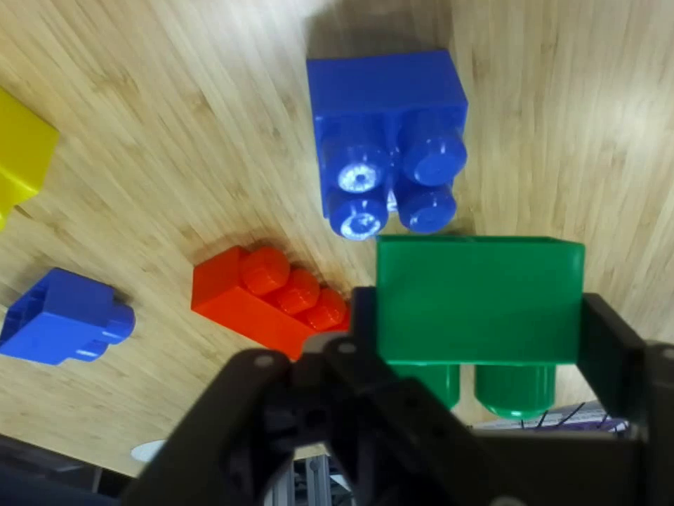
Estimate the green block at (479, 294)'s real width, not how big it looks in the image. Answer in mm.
Approximately 36 millimeters.

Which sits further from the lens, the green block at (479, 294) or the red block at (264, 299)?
That's the red block.

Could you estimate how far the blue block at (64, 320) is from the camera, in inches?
Somewhere near 12.0 inches.

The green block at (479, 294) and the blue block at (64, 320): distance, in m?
My estimate is 0.270 meters.

